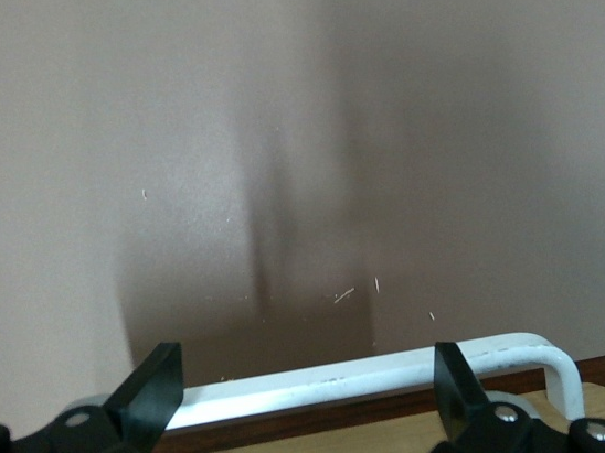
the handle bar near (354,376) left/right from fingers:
1.7cm to the right
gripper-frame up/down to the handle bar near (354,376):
0.2cm down
